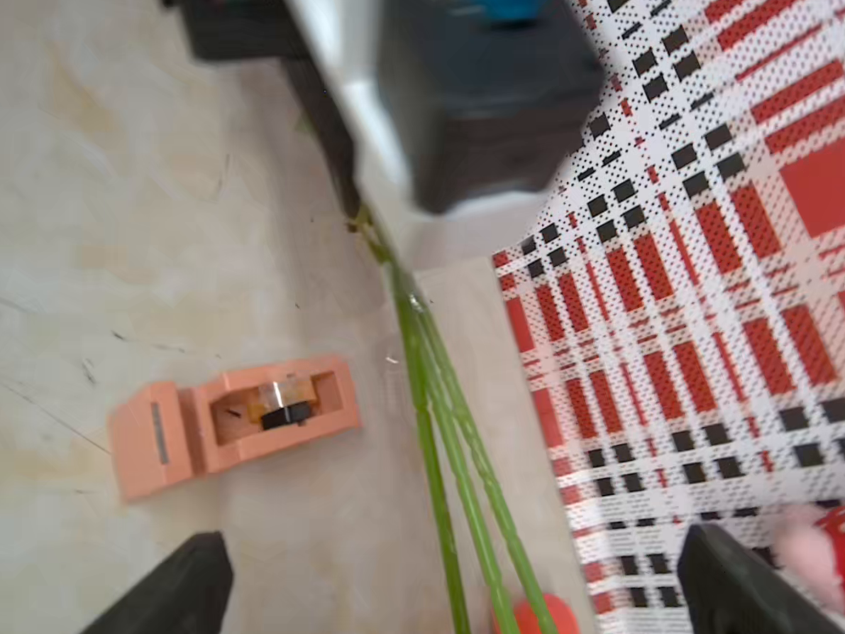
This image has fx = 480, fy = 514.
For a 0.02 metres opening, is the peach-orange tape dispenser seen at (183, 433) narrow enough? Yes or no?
no
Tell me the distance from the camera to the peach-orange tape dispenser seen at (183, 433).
0.216 metres
